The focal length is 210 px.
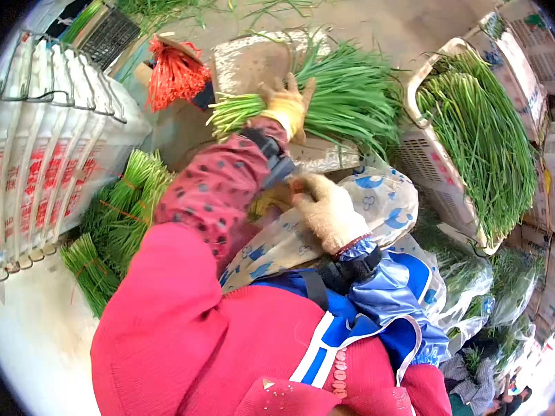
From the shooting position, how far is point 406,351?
0.548ft

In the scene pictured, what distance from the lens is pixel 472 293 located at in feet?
1.348

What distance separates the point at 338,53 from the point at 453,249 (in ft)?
2.749

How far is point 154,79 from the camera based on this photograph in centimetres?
51.2

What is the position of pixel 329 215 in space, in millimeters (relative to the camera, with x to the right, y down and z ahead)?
(73, 10, 295)

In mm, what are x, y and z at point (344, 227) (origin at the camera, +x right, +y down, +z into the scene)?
(97, 28, 296)

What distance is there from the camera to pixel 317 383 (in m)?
0.126

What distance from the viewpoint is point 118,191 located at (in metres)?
0.653

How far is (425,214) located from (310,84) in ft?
2.756

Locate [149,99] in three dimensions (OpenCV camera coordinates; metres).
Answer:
(-0.435, -0.367, 0.557)

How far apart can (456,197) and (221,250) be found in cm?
69.7

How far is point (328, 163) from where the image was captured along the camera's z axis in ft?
1.688

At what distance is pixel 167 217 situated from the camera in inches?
8.49

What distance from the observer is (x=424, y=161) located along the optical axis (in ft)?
1.855

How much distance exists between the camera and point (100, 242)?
680 mm

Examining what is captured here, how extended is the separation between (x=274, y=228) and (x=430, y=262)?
50.6 cm

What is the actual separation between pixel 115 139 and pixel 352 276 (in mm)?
878
